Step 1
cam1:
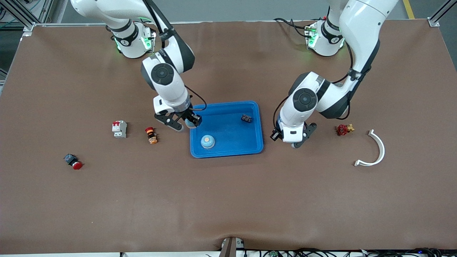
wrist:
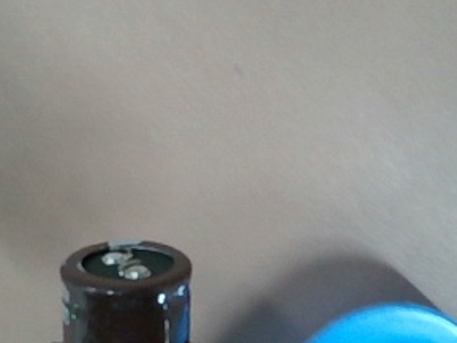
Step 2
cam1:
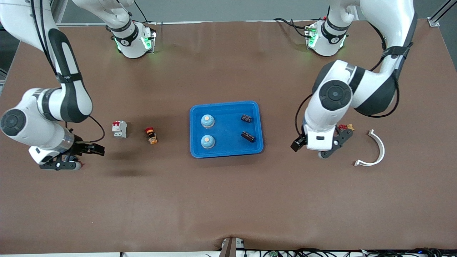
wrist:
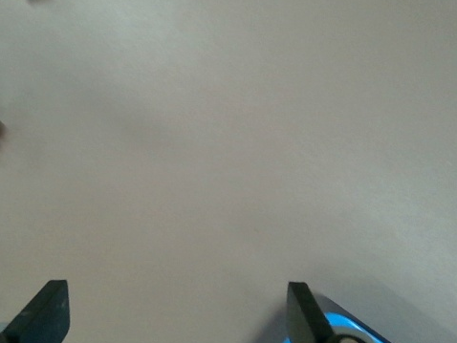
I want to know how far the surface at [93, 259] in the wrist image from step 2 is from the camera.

The camera is 397 millimeters from the surface at [93, 259] in the wrist image from step 2.

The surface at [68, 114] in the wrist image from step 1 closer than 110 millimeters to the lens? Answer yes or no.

No

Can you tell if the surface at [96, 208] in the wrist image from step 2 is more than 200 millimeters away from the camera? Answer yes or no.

Yes

